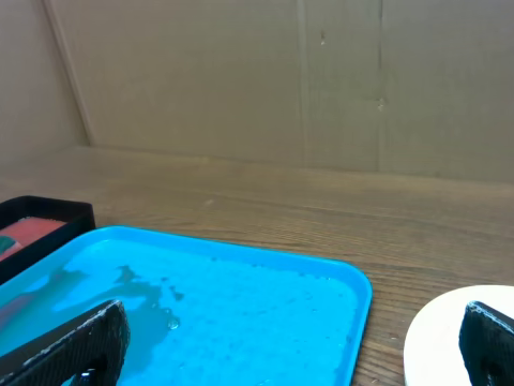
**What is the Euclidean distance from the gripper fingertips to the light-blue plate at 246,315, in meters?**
0.267 m

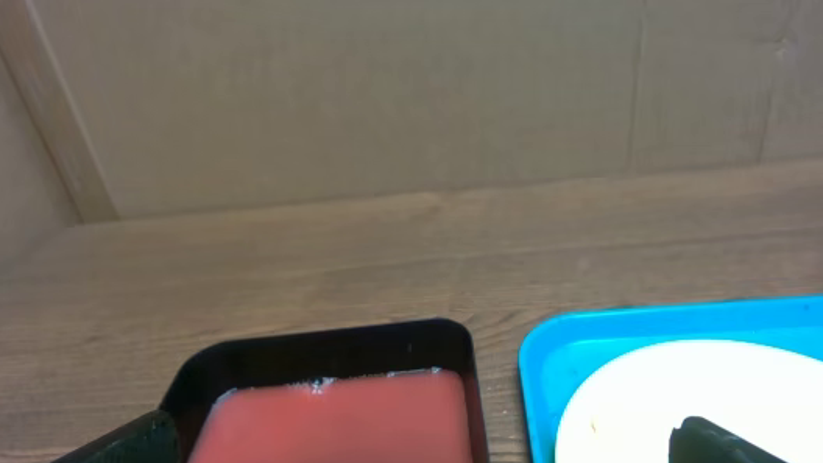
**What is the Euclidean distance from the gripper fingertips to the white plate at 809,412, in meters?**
0.283 m

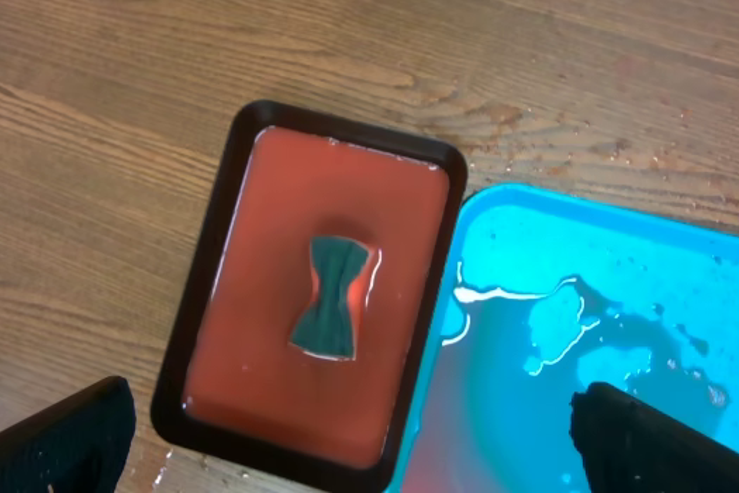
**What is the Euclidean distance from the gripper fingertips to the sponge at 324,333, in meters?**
0.255 m

